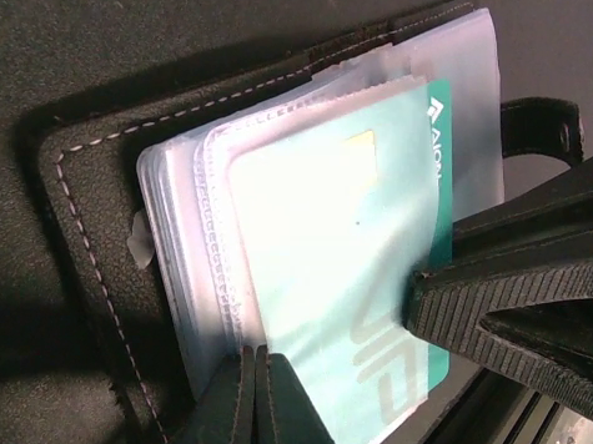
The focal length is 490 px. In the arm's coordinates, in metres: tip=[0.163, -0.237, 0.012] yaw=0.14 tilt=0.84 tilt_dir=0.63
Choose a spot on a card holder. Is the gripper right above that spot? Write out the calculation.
Card holder: pixel (81, 144)
Spot straight below the gripper: (223, 365)
Error right in the picture ≈ -0.030 m
Error up in the picture ≈ 0.045 m
Picture right, in the arm's axes = (cos(yaw), sin(yaw)) = (cos(0.14), sin(0.14)) = (0.990, 0.140)
Picture up, in the arm's axes = (-sin(yaw), cos(yaw)) = (-0.140, 0.990)
Move = error right · picture right + error up · picture up = -0.030 · (0.990, 0.140) + 0.045 · (-0.140, 0.990) = (-0.036, 0.040) m
Goal = tip + move = (0.163, -0.237) + (-0.036, 0.040) = (0.127, -0.197) m
Length of the move = √((-0.036)² + 0.040²) = 0.054 m
Lined up (within 0.02 m)? 0.054 ≥ 0.02, so no
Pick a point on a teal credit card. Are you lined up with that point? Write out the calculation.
Teal credit card: pixel (345, 208)
Spot straight below the gripper: (223, 365)
Error right in the picture ≈ 0.020 m
Error up in the picture ≈ 0.033 m
Picture right, in the arm's axes = (cos(yaw), sin(yaw)) = (cos(0.14), sin(0.14)) = (0.990, 0.140)
Picture up, in the arm's axes = (-sin(yaw), cos(yaw)) = (-0.140, 0.990)
Move = error right · picture right + error up · picture up = 0.020 · (0.990, 0.140) + 0.033 · (-0.140, 0.990) = (0.015, 0.035) m
Goal = tip + move = (0.163, -0.237) + (0.015, 0.035) = (0.178, -0.202) m
Length of the move = √(0.015² + 0.035²) = 0.038 m
Lined up (within 0.02 m)? 0.038 ≥ 0.02, so no
